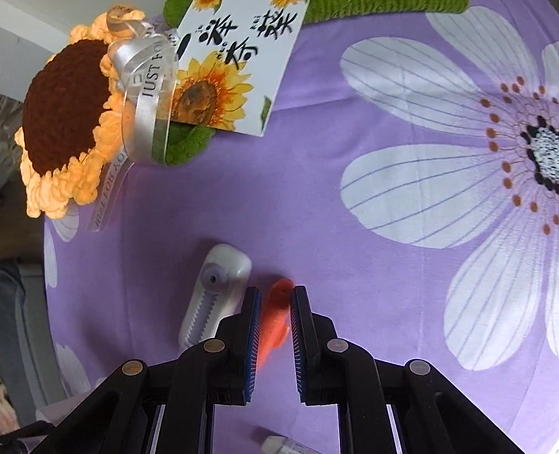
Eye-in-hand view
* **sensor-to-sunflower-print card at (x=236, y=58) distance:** 12.7 cm.
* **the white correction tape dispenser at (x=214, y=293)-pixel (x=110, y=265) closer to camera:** The white correction tape dispenser at (x=214, y=293).
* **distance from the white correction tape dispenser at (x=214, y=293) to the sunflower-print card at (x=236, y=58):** 12.9 cm.
